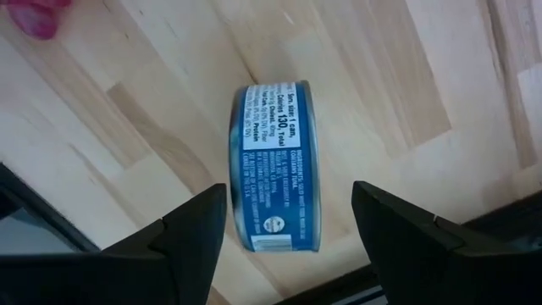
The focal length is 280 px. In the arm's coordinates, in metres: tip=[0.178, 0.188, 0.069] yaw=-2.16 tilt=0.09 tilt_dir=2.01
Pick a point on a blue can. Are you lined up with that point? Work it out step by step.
Blue can: at (274, 165)
Spot straight below the gripper: (296, 197)
Error right in the picture ≈ -0.009 m
Error up in the picture ≈ 0.016 m
Picture right, in the arm's axes = (cos(yaw), sin(yaw)) = (cos(-2.16), sin(-2.16)) = (-0.556, -0.831)
Picture up, in the arm's axes = (-sin(yaw), cos(yaw)) = (0.831, -0.556)
Move = error right * picture right + error up * picture up = -0.009 * (-0.556, -0.831) + 0.016 * (0.831, -0.556) = (0.018, -0.001) m
Target = tip + move = (0.178, 0.188) + (0.018, -0.001) = (0.196, 0.187) m
Distance to move = sqrt(0.018^2 + (-0.001)^2) = 0.018 m
Lined up (within 0.02 m)? 0.018 < 0.02, so yes
